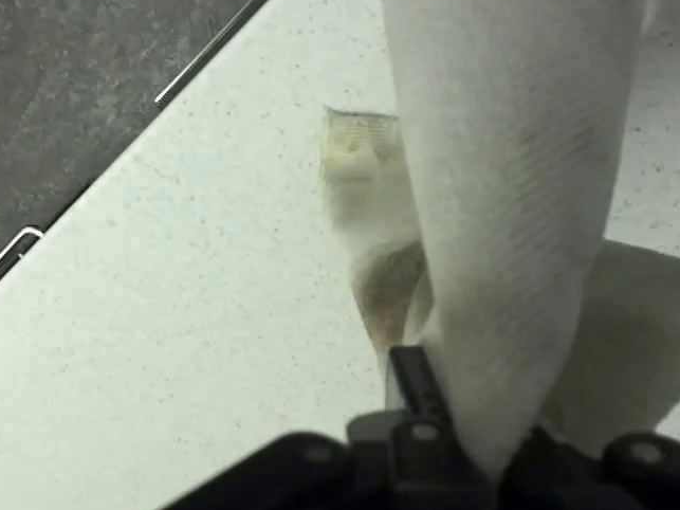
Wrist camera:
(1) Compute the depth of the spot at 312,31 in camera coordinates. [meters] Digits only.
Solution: 0.379
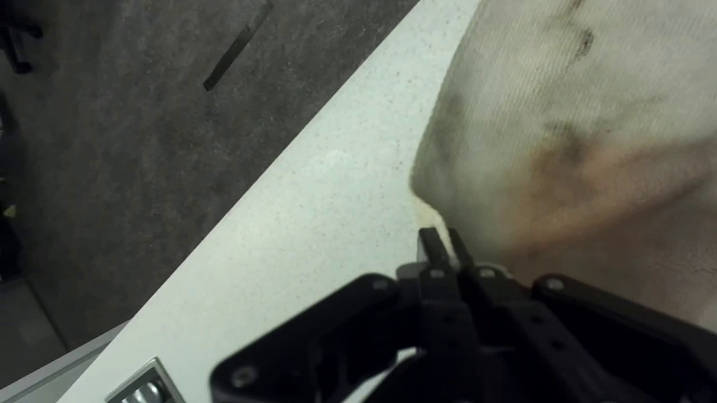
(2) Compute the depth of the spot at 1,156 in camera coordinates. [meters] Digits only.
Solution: 2.868
